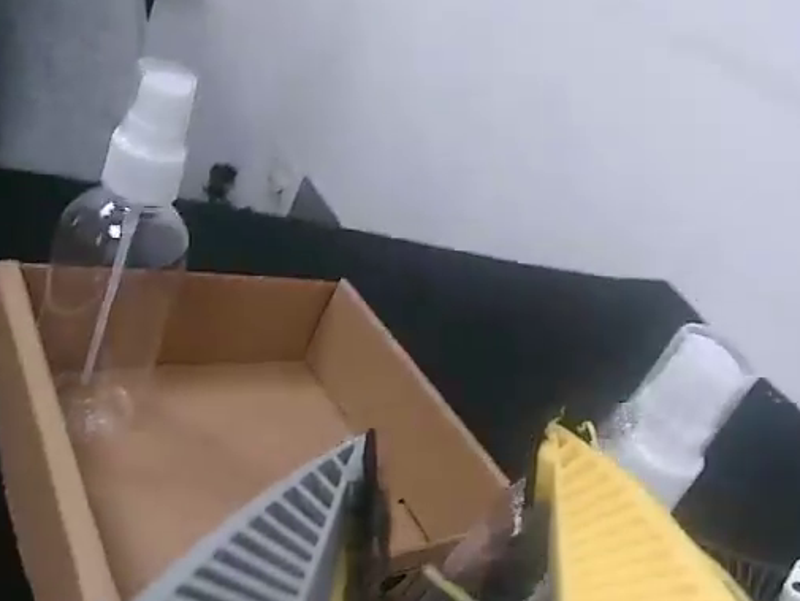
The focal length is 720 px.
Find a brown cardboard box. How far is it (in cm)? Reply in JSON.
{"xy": [279, 367], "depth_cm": 36.3}
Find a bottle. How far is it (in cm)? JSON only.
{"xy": [121, 243], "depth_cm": 24.4}
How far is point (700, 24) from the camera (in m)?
0.767
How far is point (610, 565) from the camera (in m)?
0.094
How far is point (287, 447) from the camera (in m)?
0.319
